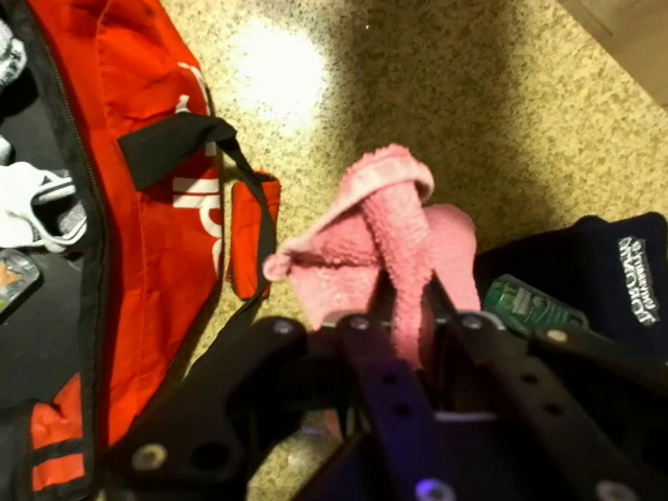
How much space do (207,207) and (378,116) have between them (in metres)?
0.168

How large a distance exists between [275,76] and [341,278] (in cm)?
32.0

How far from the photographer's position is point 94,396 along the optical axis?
35.1cm

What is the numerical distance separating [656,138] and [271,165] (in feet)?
1.111

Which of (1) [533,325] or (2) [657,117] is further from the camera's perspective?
(2) [657,117]

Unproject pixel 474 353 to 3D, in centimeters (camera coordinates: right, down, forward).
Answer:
(3.2, 2.3, 11.8)

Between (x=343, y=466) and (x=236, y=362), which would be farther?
(x=236, y=362)

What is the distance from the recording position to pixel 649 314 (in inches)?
17.99

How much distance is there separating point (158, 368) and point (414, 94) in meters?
0.311

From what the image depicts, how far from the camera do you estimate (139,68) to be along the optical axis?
32.7 cm

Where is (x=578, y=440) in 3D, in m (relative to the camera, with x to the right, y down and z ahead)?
(0.038, 0.030, 0.081)

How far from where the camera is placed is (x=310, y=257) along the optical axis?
167 mm

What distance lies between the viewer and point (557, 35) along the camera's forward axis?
447 millimetres

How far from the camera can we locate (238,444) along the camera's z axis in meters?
0.087

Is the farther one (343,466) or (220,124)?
(220,124)

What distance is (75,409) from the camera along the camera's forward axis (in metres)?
0.377

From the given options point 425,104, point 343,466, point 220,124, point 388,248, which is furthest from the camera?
point 425,104

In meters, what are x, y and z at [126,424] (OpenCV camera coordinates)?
(-0.157, 0.132, 0.380)

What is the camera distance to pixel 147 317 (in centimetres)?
35.3

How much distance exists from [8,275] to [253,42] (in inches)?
10.97

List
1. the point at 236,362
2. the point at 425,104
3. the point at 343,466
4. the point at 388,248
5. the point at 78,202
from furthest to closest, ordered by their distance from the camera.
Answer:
the point at 425,104 > the point at 78,202 > the point at 388,248 > the point at 236,362 > the point at 343,466

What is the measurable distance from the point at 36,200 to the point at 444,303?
362 mm

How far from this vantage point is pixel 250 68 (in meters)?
0.437
